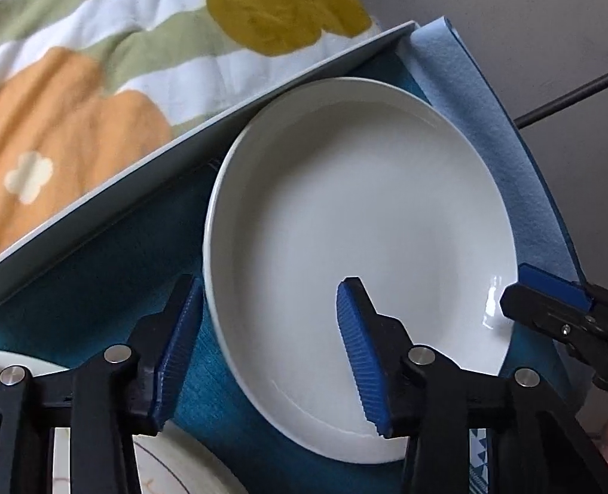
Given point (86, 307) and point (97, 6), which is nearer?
point (86, 307)

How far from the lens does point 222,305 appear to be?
137 millimetres

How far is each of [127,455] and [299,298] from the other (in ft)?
0.390

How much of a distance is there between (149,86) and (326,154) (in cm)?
26.6

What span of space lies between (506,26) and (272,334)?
0.571 meters

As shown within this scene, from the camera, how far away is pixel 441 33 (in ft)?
0.601

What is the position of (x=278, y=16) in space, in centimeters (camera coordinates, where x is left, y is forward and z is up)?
(2.9, 41.5, 30.2)

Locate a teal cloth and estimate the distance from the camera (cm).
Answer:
[176,239], 15.1 cm

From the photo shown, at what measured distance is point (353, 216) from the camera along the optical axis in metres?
0.184

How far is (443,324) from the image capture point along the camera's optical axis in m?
0.194

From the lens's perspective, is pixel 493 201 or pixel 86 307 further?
pixel 493 201

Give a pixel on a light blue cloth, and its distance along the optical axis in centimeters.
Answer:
[480,113], 19.8 centimeters

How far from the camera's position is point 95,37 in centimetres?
31.6

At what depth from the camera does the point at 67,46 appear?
0.301 metres

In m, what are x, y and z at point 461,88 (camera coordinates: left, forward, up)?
(-0.100, 0.197, 0.094)

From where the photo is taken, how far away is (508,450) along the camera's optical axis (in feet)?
0.207

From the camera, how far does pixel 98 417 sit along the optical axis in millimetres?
58

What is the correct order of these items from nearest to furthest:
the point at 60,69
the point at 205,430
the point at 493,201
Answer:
the point at 205,430
the point at 493,201
the point at 60,69

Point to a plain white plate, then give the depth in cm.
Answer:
[355,257], 18.3 cm

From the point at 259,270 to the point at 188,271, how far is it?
0.102 ft

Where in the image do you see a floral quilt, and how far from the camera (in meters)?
(2, 66), 0.264 meters
